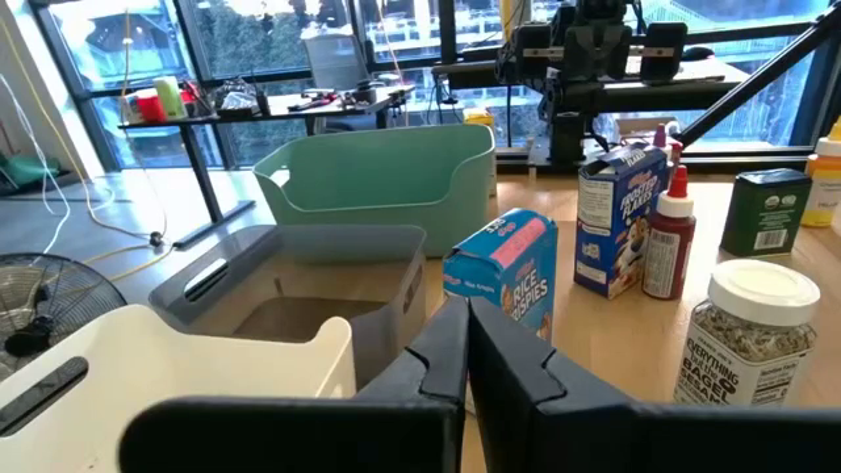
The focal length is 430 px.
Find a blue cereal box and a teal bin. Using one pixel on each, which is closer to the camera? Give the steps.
Blue cereal box: at (623, 178), depth ~ 34.5 cm
Teal bin: at (401, 176), depth ~ 60.9 cm
Depths: 34.5 < 60.9
Closer: blue cereal box
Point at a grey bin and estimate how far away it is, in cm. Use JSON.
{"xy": [284, 276], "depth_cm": 45.2}
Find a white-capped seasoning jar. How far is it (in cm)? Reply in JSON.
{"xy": [752, 335], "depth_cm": 21.0}
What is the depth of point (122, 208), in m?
3.36
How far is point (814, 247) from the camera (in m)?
0.44
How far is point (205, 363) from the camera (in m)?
0.31
